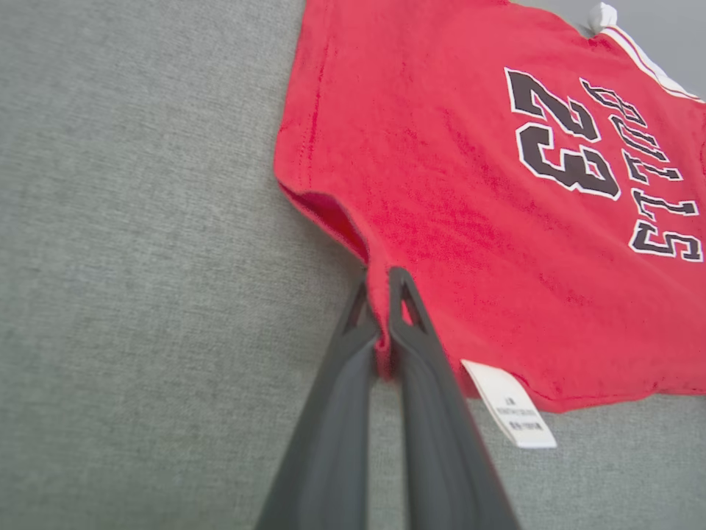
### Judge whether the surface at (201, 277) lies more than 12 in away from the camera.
Nope

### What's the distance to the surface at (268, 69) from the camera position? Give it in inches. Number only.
7.3

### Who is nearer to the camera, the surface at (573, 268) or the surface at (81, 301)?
surface at (81, 301)

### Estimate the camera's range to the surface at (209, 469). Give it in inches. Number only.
5.4

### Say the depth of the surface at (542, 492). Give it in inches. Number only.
6.4

